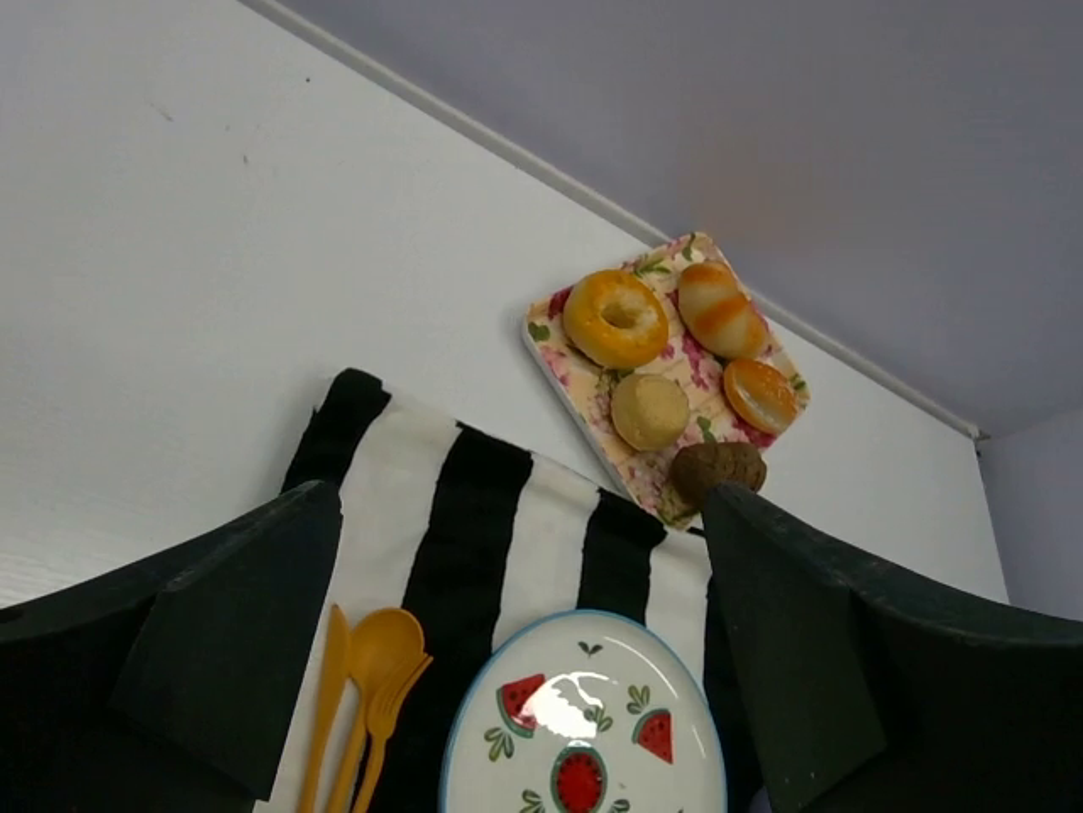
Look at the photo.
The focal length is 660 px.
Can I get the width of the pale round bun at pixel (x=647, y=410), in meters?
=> 0.063 m
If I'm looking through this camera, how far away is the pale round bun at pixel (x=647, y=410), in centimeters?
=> 50.1 cm
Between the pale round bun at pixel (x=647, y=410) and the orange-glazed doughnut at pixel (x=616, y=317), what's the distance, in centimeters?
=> 8.7 cm
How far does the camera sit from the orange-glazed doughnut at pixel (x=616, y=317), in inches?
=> 21.2 in
